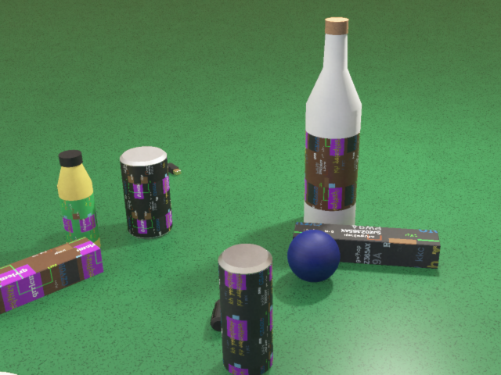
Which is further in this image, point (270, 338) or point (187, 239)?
point (187, 239)

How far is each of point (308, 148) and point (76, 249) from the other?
34.1 cm

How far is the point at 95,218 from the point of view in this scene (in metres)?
0.87

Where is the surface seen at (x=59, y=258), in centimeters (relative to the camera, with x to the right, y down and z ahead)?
(-24.2, 9.1, 79.9)

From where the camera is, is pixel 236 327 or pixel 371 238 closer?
pixel 236 327

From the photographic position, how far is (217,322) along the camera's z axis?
27.93 inches

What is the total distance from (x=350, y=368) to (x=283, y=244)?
0.26 m

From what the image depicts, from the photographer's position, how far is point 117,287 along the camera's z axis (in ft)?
2.64

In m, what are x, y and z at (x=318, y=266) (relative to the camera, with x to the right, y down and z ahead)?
(0.083, 0.097, 0.769)

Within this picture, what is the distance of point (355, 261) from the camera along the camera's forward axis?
0.84m

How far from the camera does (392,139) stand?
1258 millimetres

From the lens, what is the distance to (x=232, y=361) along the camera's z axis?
0.64 m

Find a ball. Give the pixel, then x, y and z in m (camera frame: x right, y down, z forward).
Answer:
(313, 255), at (0.077, 0.083, 0.768)

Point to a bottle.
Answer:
(332,135)

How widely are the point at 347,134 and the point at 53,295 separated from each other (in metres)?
0.43

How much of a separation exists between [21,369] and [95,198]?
40.9 cm

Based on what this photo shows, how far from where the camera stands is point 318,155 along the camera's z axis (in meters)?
0.87

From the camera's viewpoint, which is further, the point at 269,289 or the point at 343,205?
the point at 343,205

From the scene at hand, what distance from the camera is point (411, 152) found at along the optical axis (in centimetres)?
119.3
